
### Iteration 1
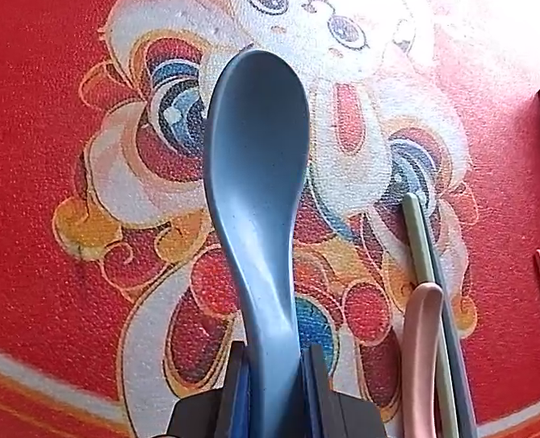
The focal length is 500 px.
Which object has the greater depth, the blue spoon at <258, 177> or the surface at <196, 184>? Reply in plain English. The surface at <196, 184>, it's more distant.
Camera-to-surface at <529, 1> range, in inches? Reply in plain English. Roughly 18.3 inches from the viewpoint.

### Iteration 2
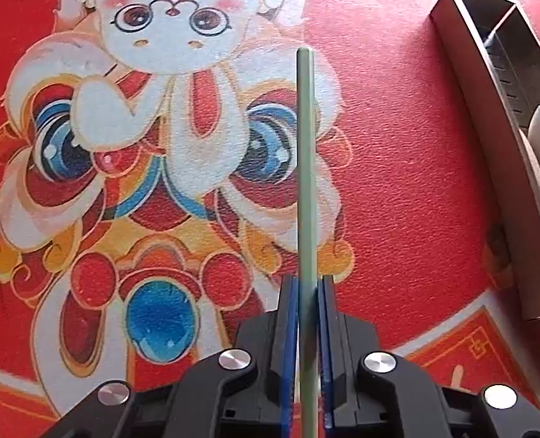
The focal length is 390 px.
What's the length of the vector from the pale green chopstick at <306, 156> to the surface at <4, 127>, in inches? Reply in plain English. 7.1 inches or so.
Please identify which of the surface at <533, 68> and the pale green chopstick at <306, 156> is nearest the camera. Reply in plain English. Going with the pale green chopstick at <306, 156>.
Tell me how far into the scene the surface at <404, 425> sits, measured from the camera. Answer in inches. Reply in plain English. Maybe 2.5 inches.

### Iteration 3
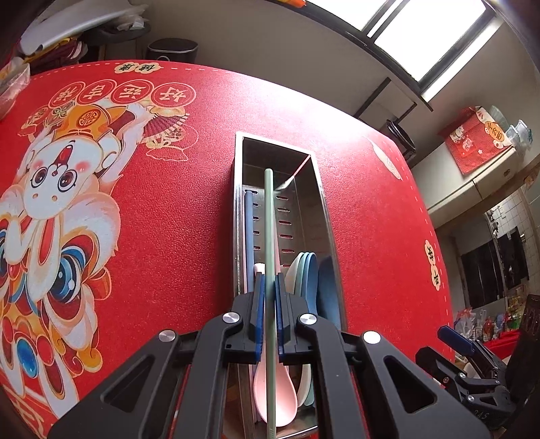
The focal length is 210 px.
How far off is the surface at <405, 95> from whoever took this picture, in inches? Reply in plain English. Maybe 38.8 inches.
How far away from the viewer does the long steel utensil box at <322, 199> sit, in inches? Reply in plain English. 8.1 inches from the camera.
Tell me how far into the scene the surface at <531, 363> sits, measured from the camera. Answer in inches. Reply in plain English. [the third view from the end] Estimated at 9.3 inches.
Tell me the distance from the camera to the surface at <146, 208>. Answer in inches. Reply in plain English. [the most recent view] Depth: 6.7 inches.
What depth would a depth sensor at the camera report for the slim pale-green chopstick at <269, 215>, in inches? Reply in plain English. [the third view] Roughly 5.3 inches.
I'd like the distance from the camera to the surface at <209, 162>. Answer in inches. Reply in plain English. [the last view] Roughly 8.7 inches.
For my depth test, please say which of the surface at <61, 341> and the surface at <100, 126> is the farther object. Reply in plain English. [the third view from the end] The farther one is the surface at <100, 126>.
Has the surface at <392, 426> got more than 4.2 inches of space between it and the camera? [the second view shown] No
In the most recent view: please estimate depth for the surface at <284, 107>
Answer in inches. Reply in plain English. I'd say 13.4 inches.
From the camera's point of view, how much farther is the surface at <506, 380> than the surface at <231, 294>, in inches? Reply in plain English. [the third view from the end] It's 1.4 inches farther away.
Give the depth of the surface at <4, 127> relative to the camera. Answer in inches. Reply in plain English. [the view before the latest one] Approximately 7.4 inches.
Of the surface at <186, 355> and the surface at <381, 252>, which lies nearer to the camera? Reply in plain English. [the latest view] It looks like the surface at <186, 355> is nearer.
